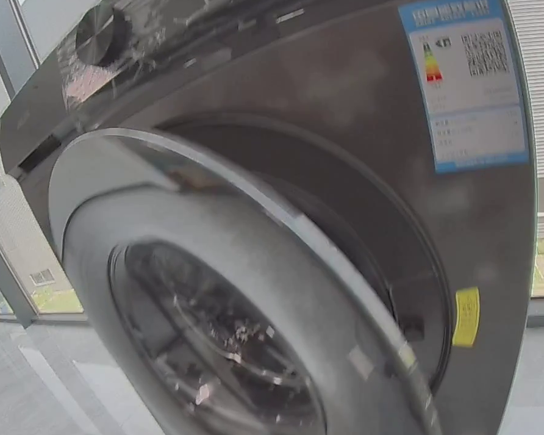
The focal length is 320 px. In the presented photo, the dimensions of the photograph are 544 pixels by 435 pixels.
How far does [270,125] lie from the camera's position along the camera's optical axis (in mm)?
259

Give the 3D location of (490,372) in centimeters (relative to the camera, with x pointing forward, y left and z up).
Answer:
(25.5, -21.6, -13.3)

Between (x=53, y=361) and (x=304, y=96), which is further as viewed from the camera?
(x=53, y=361)

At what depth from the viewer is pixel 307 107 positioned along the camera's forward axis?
9.62 inches

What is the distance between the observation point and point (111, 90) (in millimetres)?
284

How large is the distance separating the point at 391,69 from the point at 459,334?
0.727ft

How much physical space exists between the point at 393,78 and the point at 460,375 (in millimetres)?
268

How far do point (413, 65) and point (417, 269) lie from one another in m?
0.155

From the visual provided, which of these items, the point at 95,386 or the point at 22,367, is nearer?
the point at 95,386

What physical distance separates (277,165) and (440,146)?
12.5cm

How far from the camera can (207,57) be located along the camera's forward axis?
0.248 m

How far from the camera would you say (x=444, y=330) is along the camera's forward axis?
0.865ft

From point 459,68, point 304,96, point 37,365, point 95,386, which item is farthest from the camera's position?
point 37,365

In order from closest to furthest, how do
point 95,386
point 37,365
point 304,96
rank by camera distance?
point 304,96 → point 95,386 → point 37,365

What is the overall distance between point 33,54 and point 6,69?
15.7cm

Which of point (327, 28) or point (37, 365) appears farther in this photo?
point (37, 365)

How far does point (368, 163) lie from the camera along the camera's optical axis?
0.804ft

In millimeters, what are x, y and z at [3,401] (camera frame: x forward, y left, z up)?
(1029, 1314, -856)

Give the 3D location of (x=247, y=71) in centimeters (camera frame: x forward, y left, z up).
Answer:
(24.7, 1.6, 11.5)

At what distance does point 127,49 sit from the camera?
0.857 ft

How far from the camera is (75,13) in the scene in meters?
1.003

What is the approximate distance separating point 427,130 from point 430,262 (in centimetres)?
10.2

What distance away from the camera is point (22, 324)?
196.1cm
